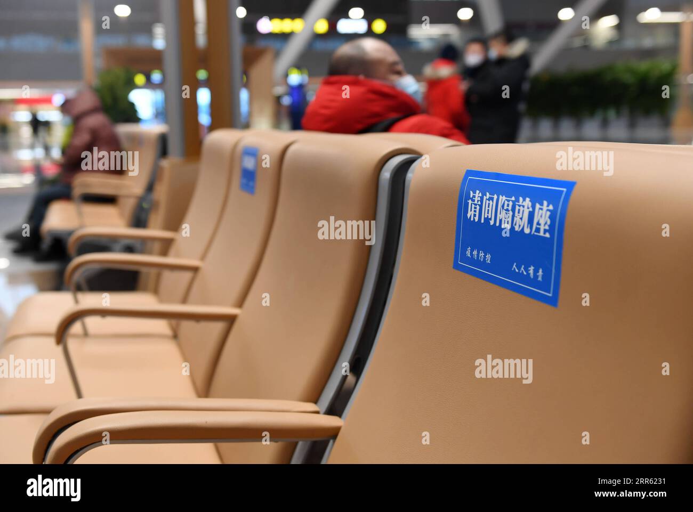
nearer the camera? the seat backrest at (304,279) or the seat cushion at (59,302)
The seat backrest.

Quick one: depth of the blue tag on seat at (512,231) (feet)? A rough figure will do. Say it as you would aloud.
Five feet.

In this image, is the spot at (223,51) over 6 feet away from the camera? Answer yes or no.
Yes.

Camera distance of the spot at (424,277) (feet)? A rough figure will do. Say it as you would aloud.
Six feet.

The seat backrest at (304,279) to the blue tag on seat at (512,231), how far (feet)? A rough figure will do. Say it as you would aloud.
Two feet.

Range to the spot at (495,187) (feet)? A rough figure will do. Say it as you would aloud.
Five feet.

